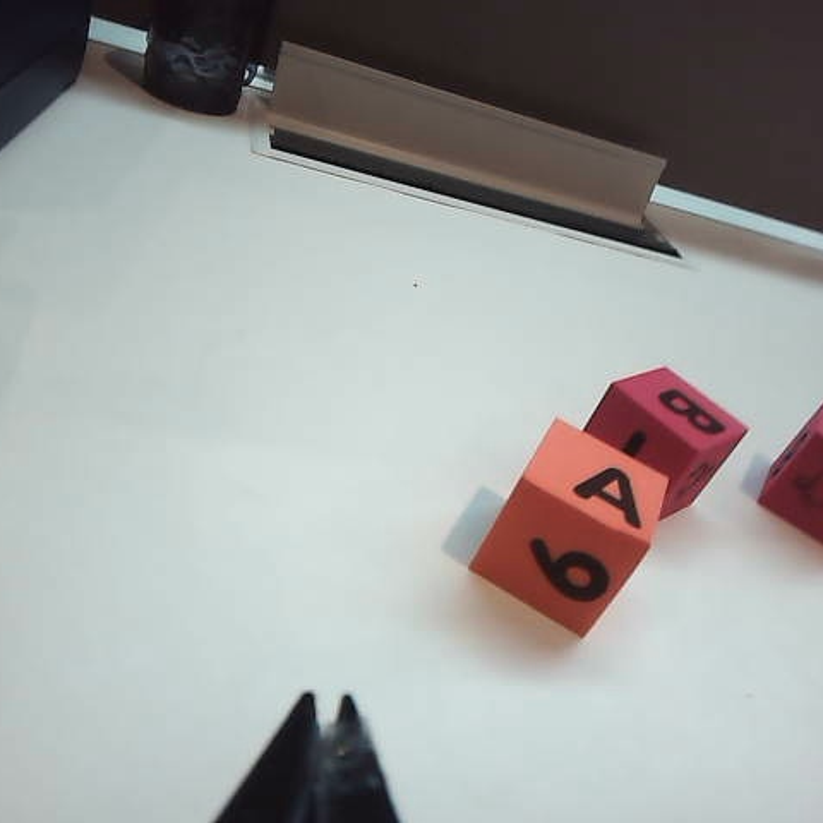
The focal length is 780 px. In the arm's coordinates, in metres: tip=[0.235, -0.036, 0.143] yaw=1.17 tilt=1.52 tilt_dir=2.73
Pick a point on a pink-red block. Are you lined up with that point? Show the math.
Pink-red block: pixel (650, 415)
Going straight down, the gripper lands: below the image
Error right in the image ≈ 0.143 m
Error up in the image ≈ 0.236 m
Image right, in the arm's axes = (cos(yaw), sin(yaw)) = (cos(1.17), sin(1.17)) = (0.390, 0.921)
Image up, in the arm's axes = (-sin(yaw), cos(yaw)) = (-0.921, 0.390)
Move = error right * image right + error up * image up = 0.143 * (0.390, 0.921) + 0.236 * (-0.921, 0.390) = (-0.162, 0.224) m
New position = tip + move = (0.235, -0.036) + (-0.162, 0.224) = (0.073, 0.188) m
Length of the move = sqrt((-0.162)^2 + 0.224^2) = 0.276 m
Lined up (within 0.02 m)? 0.276 >= 0.02, so no
